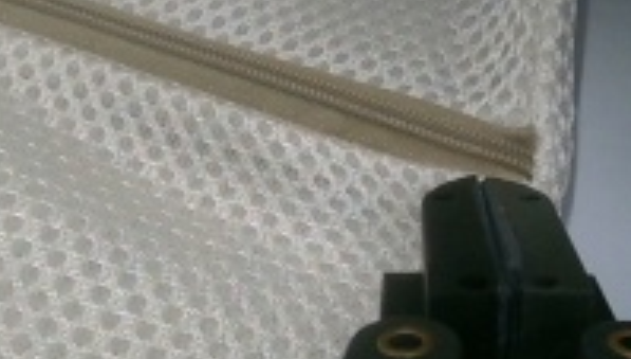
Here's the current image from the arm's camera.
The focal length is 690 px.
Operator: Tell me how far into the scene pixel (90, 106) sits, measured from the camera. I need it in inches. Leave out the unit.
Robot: 5.4
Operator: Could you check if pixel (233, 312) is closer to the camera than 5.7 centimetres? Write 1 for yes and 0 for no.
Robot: 0
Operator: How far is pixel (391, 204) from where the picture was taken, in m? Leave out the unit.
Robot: 0.114
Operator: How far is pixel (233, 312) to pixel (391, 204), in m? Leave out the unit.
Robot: 0.031
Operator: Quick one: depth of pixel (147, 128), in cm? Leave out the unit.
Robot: 13.4
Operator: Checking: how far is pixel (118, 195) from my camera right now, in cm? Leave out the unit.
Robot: 12.8
